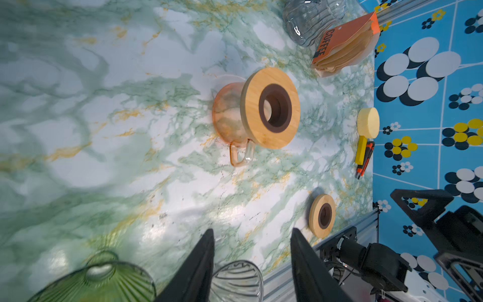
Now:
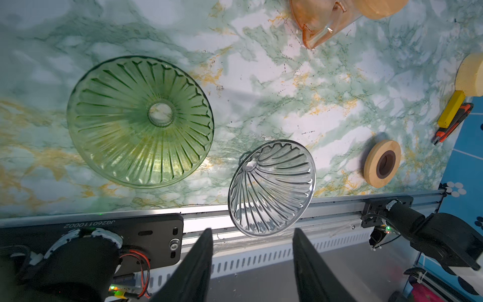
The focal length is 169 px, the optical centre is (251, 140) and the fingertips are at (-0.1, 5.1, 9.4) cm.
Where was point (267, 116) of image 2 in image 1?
[213, 219]
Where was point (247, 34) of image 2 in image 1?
[183, 162]
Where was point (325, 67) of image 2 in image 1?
[257, 159]
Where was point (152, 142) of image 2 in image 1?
[92, 299]
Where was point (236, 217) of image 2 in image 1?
out of view
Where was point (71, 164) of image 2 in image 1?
out of view
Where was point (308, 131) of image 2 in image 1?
[255, 215]
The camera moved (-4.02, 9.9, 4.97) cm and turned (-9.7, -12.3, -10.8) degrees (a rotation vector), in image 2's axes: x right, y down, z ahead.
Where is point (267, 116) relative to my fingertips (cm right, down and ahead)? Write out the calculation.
In image 1: (213, 219)
Lens distortion: small, but non-square pixels can throw off triangulation
Depth ≈ 25.5 cm
Right of the camera ≈ 2.3 cm
Down from the camera ≈ -3.3 cm
Offset = (right, down, depth) − fingertips = (2.3, -3.3, 25.5) − (-0.1, 5.1, 9.4) = (2.4, -8.4, 16.1) cm
Would the fingertips close on that exact spot? no
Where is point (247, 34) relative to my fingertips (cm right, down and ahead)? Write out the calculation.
In image 1: (183, 162)
Lens distortion: small, but non-square pixels can throw off triangulation
Depth ≈ 21.7 cm
Right of the camera ≈ -0.6 cm
Down from the camera ≈ -12.6 cm
Offset = (right, down, depth) − fingertips = (-0.6, -12.6, 21.7) − (-0.1, 5.1, 9.4) = (-0.5, -17.7, 12.3) cm
Would the fingertips close on that exact spot? no
